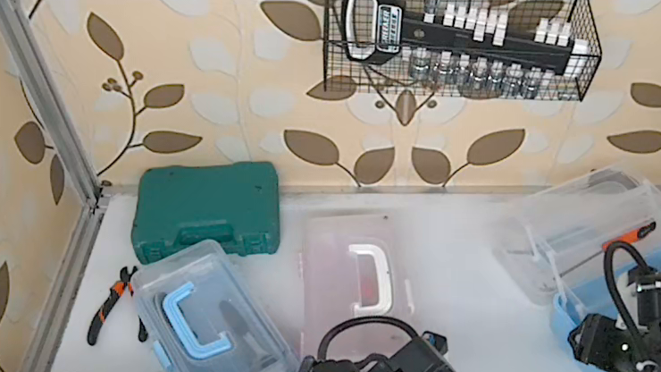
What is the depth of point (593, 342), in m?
0.841
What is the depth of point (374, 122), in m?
1.145
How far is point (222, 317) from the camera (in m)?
0.971
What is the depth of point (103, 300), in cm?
107.2
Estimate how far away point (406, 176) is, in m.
1.243
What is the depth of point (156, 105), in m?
1.129
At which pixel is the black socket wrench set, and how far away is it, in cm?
(452, 46), 86.1 cm
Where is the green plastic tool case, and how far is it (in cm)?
(233, 205), 117.7 cm
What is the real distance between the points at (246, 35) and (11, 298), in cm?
54.3
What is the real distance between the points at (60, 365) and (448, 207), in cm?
71.5
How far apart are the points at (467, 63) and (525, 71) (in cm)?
7.9
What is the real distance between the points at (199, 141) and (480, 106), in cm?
50.0
